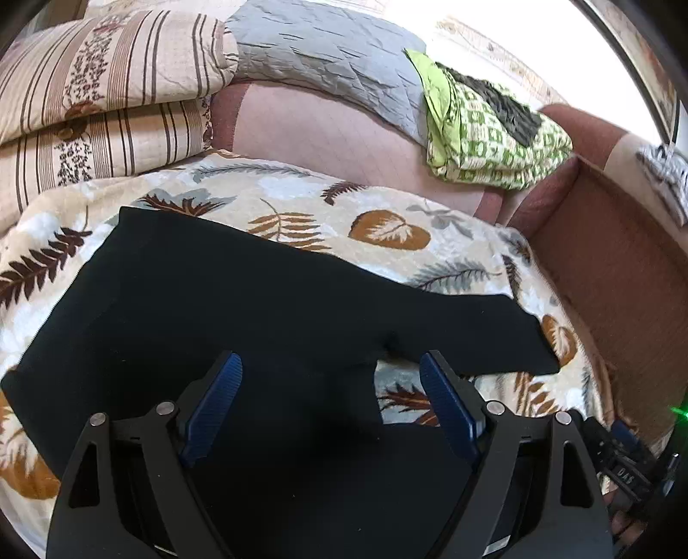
Query: From this vantage point, how far off is pixel (469, 164), in centimetres? Round it.
Result: around 46 cm
Query: From this vantage point, how far off is pixel (161, 339), in centimetres? Round it.
Result: around 15 cm
Query: From this vantage point, how far off is pixel (193, 206), in centimetres? Round it.
Result: around 30 cm
Query: From this vantage point, how far off is pixel (548, 308), in centimetres? Round it.
Result: around 39 cm
Query: From this vantage point, how far off is pixel (271, 334), in centimetres? Round it.
Result: around 18 cm
Query: From this vantage point, how far off is pixel (201, 237), in centimetres? Round it.
Result: around 22 cm
Query: From this vantage point, how far off is pixel (327, 374), in centimetres? Round it.
Result: around 17 cm
